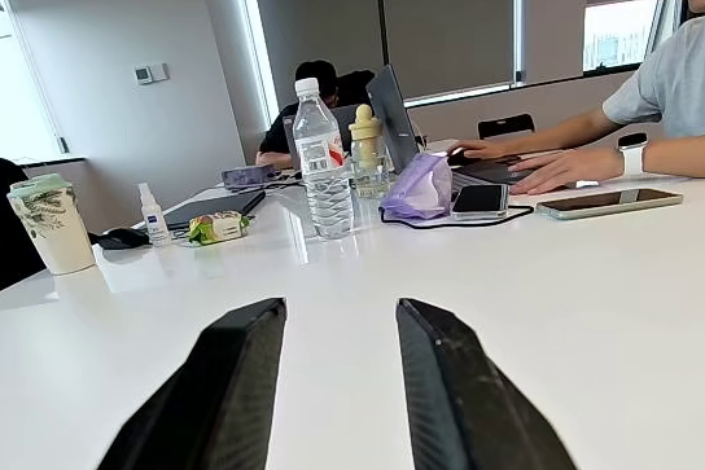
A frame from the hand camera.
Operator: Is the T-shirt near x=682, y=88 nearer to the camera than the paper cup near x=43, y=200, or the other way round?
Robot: The paper cup.
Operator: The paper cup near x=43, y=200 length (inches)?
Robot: 6.2 in.
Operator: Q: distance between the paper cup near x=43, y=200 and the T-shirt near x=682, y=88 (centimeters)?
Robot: 117.5 cm.
